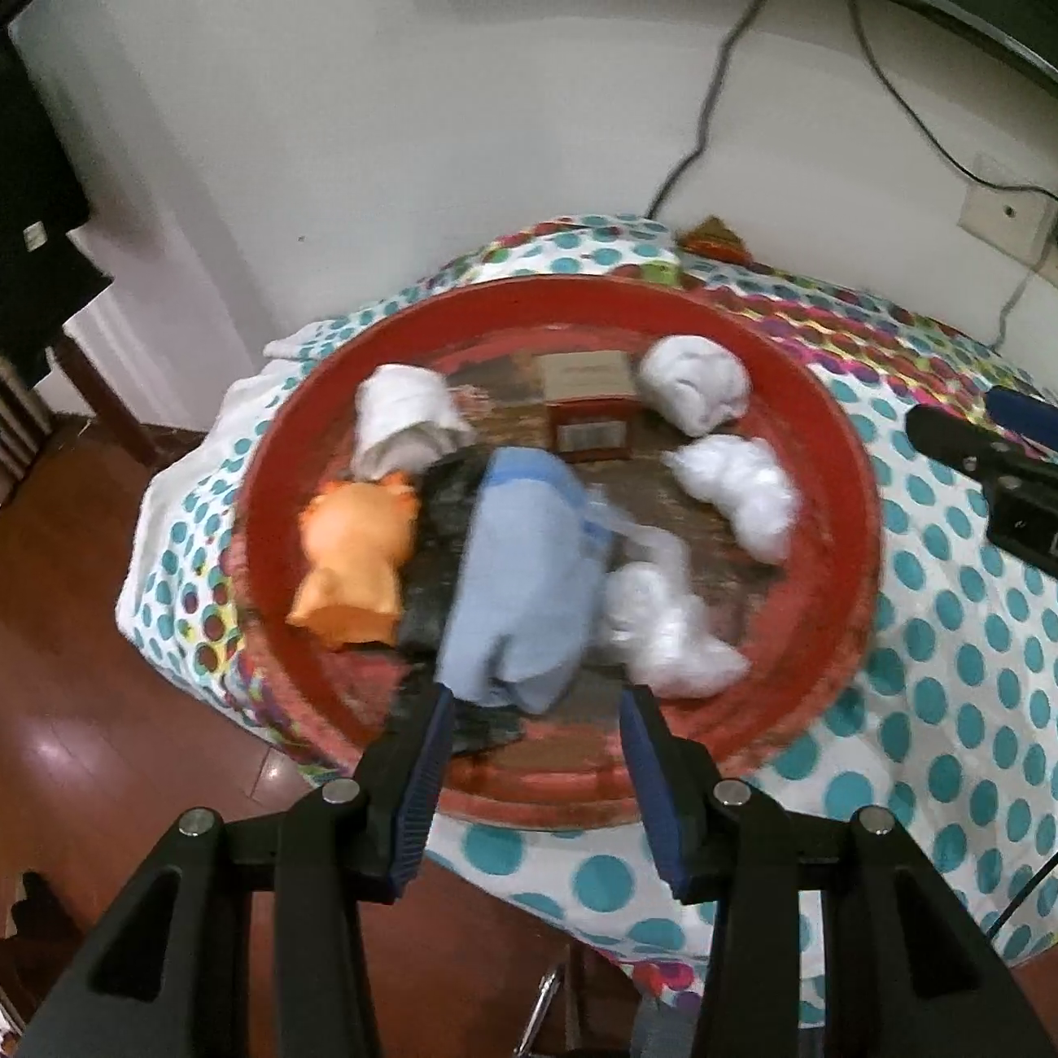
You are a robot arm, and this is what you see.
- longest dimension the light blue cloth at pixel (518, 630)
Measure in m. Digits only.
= 0.100
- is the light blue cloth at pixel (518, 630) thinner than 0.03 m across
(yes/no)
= No.
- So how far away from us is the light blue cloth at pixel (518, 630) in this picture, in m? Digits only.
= 0.159
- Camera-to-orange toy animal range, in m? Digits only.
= 0.203
